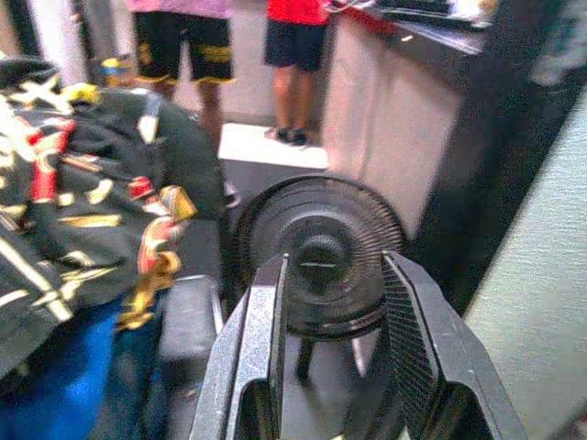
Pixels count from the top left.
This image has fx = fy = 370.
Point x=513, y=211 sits 36 cm from the camera.
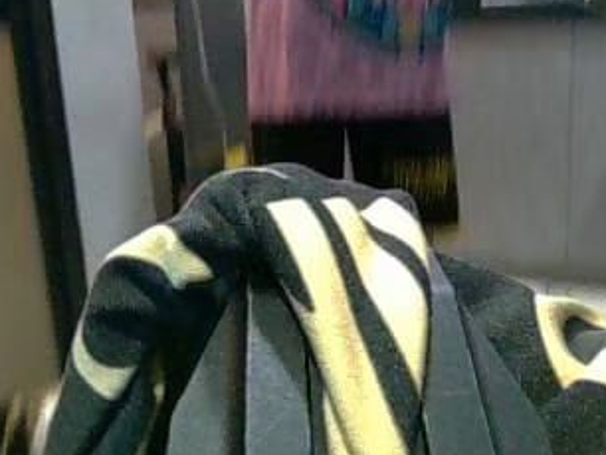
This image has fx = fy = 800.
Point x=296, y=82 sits 126 cm from the camera.
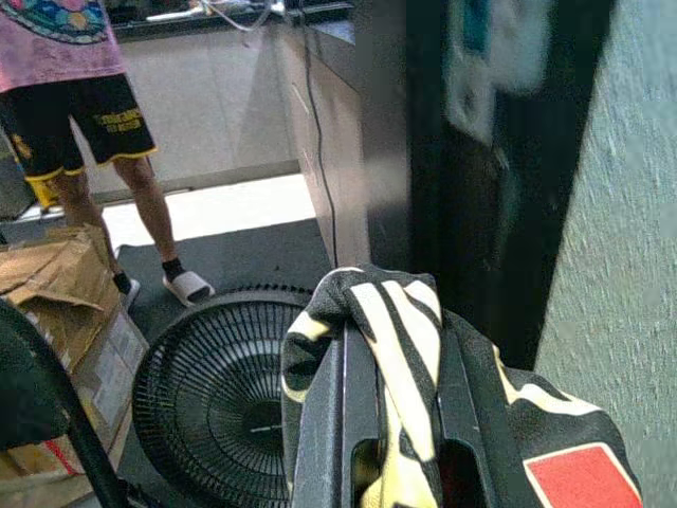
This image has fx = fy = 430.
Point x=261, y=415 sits 51 cm from the camera.
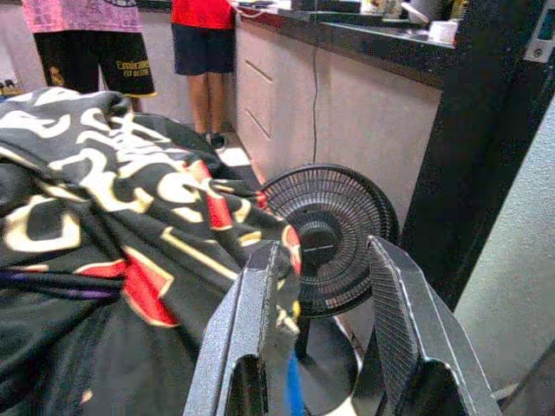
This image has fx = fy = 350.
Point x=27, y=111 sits 23 cm from the camera.
